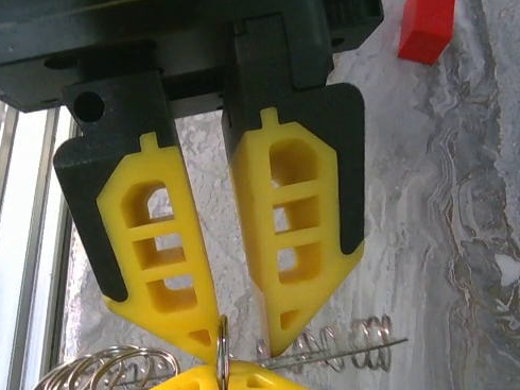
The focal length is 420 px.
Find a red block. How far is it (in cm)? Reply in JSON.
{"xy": [430, 5], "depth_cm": 31.4}
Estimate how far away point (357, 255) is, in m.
0.10
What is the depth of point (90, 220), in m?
0.09
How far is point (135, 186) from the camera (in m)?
0.09
